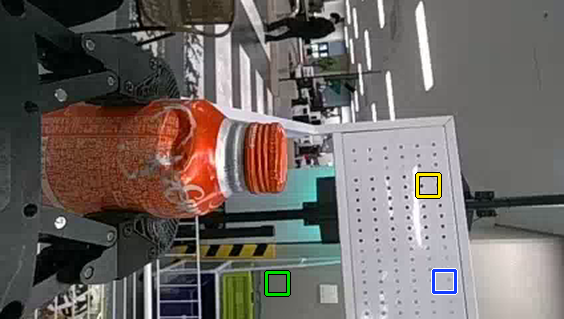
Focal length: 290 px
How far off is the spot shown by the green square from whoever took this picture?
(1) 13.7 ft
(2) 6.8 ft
2
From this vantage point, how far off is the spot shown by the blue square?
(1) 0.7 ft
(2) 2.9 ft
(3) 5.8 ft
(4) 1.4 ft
4
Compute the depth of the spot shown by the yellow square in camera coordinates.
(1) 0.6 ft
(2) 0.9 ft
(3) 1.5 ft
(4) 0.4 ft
3
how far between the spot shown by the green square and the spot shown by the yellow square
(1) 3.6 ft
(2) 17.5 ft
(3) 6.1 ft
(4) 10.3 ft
3
